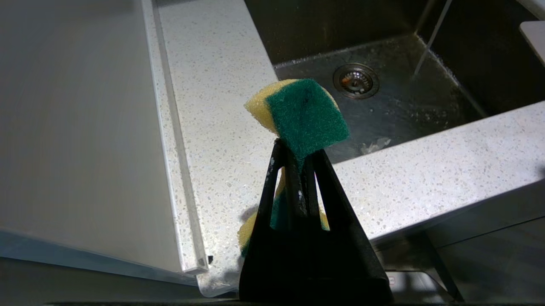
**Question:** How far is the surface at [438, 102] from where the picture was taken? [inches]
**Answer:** Close to 26.6 in.

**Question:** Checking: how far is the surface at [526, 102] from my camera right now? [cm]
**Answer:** 56.1 cm or so.

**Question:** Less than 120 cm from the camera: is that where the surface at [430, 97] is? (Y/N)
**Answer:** Y

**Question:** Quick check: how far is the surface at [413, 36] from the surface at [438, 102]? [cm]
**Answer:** approx 23.3 cm

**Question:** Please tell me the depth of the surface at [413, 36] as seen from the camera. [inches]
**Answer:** Depth: 30.7 in.

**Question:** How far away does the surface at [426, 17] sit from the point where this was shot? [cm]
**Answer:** Looks like 73.9 cm.

